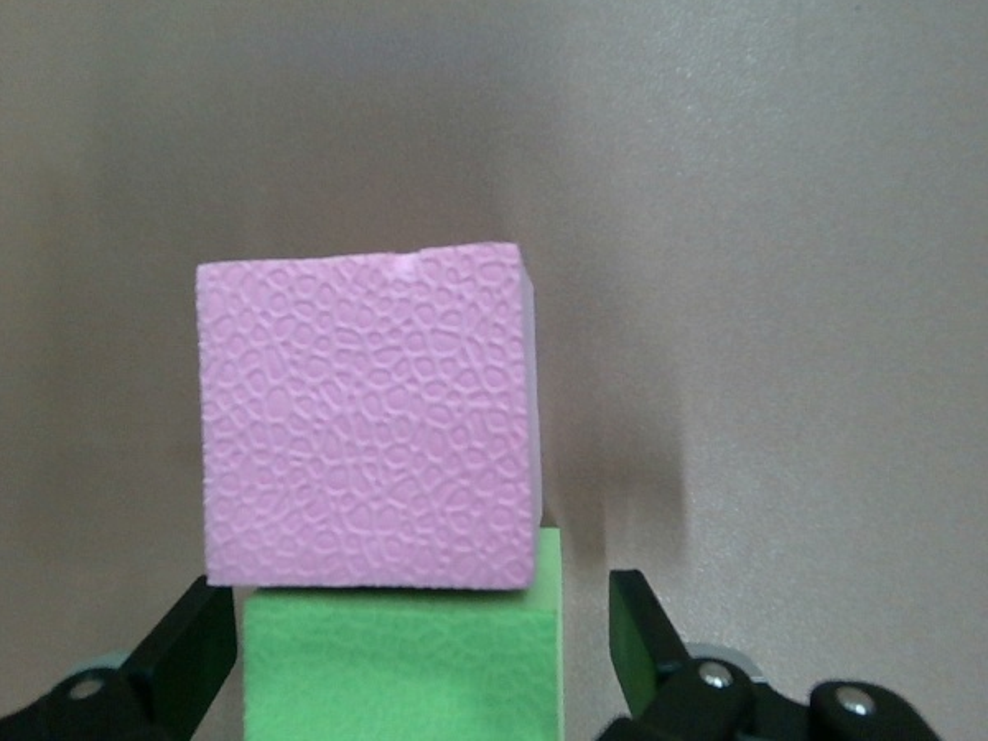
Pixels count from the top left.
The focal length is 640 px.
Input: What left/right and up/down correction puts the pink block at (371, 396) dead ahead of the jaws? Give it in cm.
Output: Left 0.6 centimetres and up 5.7 centimetres.
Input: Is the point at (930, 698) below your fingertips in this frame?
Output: Yes.
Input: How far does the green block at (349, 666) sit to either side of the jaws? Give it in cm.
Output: Left 1.1 centimetres.
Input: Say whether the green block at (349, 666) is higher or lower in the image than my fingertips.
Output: Lower.
